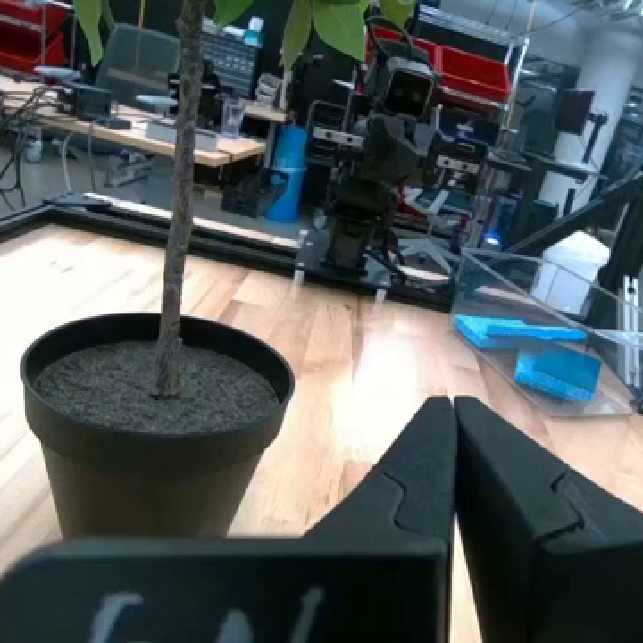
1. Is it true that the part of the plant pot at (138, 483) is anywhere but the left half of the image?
No.
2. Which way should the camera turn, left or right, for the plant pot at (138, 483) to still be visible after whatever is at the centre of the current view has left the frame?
Left.
